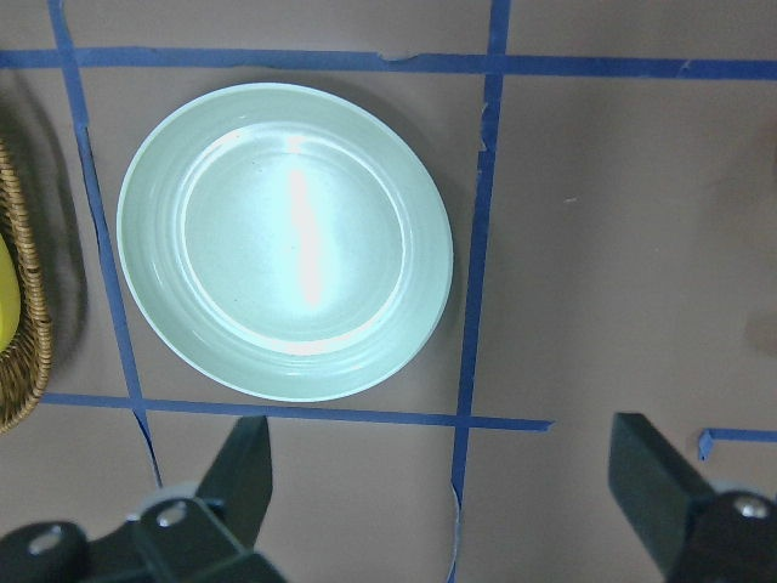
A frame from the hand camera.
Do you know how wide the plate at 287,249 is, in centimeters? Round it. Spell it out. Twenty centimetres
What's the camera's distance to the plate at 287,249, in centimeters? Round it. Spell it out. Thirty-five centimetres
